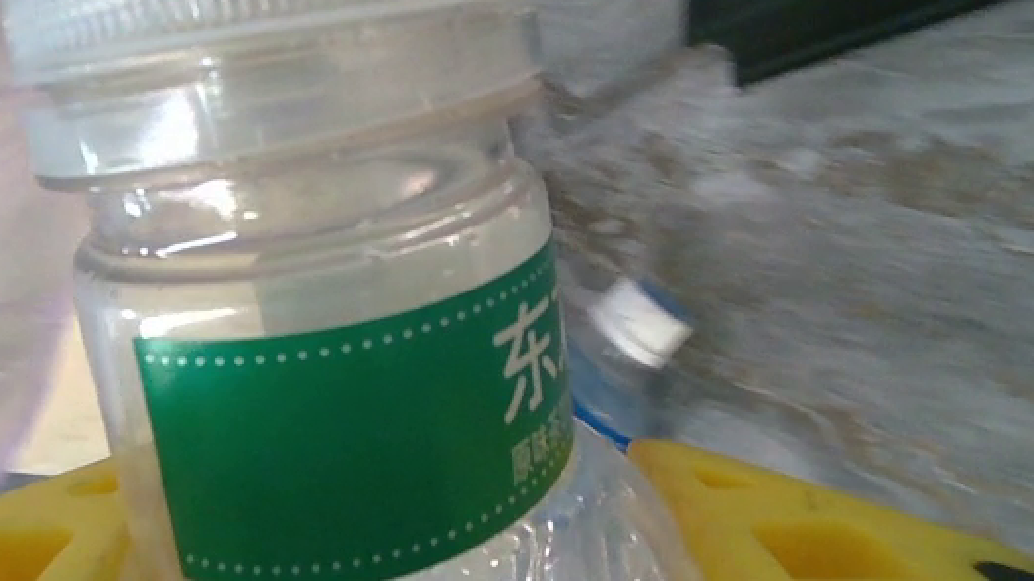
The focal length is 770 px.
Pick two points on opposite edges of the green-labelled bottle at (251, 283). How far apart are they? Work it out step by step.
Actual size ≈ 4.3 cm
Edges: (79, 315), (550, 230)
Size in pixels = √((550 - 79)² + (315 - 230)²) = 479 px
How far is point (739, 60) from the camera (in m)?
0.328
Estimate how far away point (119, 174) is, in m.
0.063
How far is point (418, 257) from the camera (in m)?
0.062
